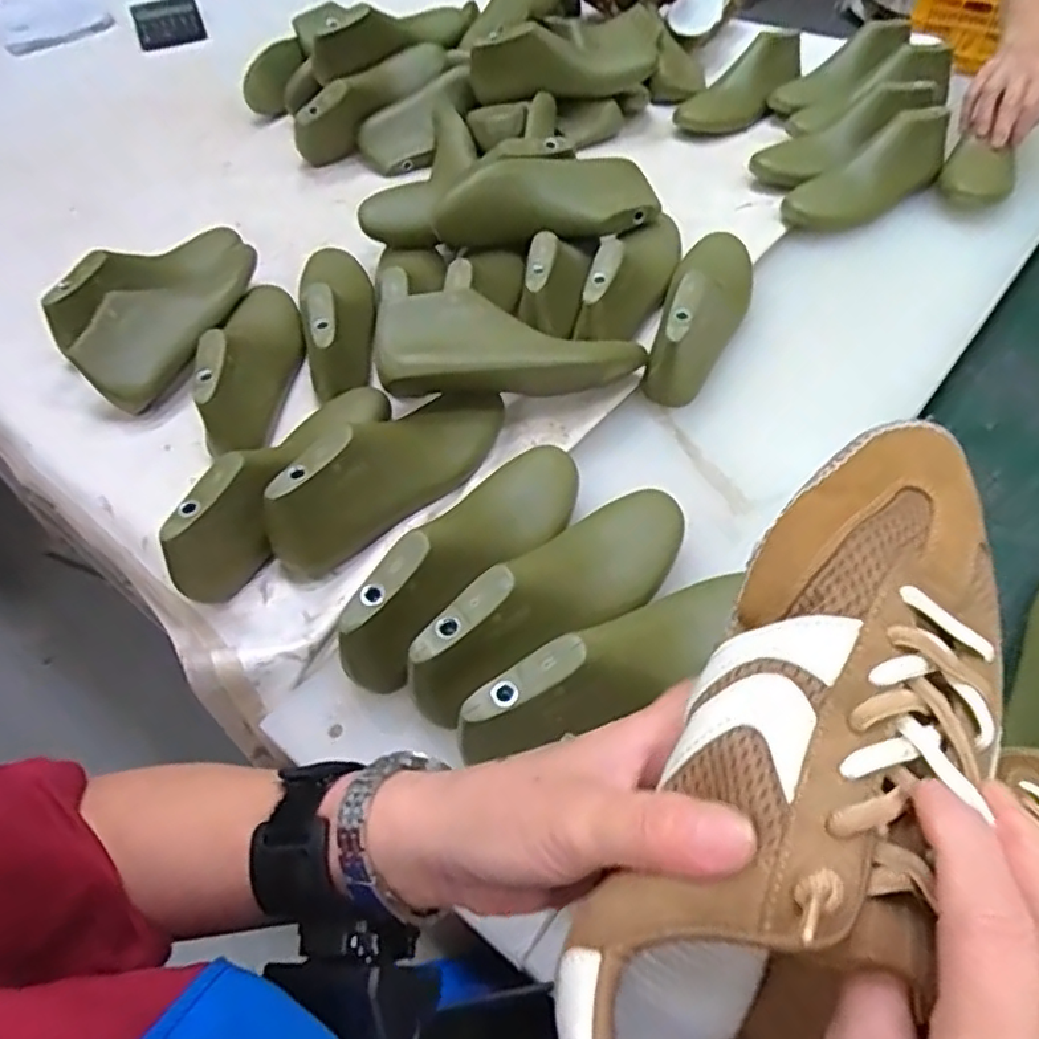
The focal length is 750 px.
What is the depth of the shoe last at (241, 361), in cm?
73.7
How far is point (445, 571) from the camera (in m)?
0.545
